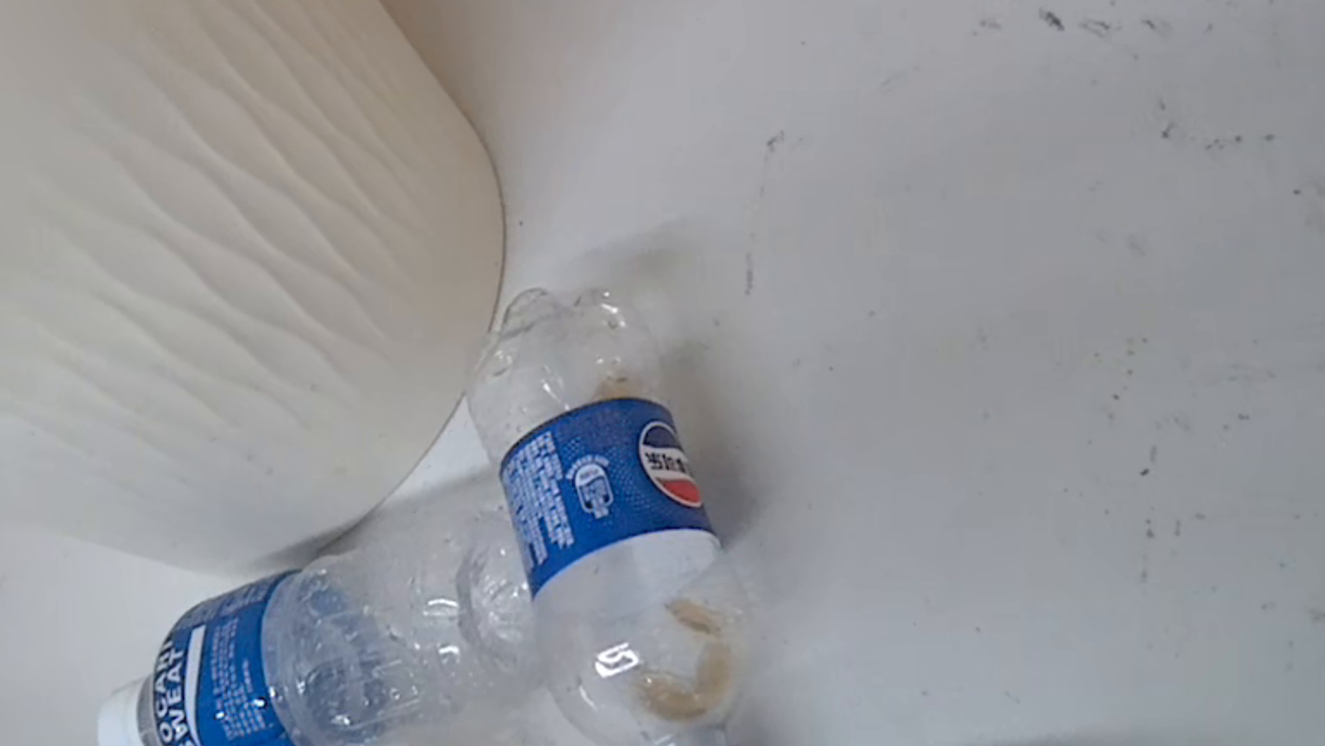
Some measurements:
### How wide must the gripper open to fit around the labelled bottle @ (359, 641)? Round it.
5 centimeters.

